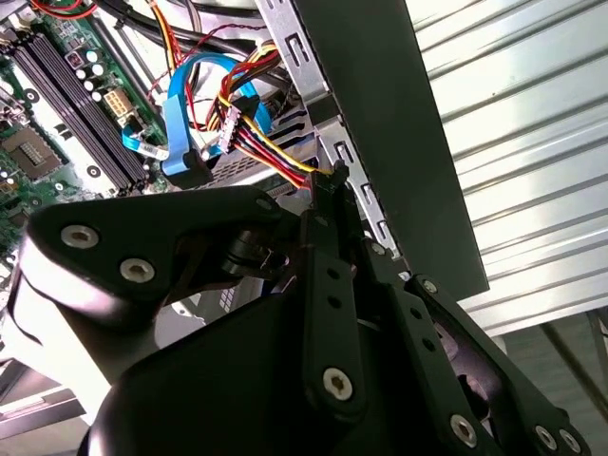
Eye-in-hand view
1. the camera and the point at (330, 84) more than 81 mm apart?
yes
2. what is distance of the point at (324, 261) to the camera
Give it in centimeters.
It's 9.5 cm away.
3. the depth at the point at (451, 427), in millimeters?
That's 66 mm.
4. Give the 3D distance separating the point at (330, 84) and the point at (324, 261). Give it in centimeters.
About 8.4 cm apart.
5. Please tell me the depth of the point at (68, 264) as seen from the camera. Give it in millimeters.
65 mm.
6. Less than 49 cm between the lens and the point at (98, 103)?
yes
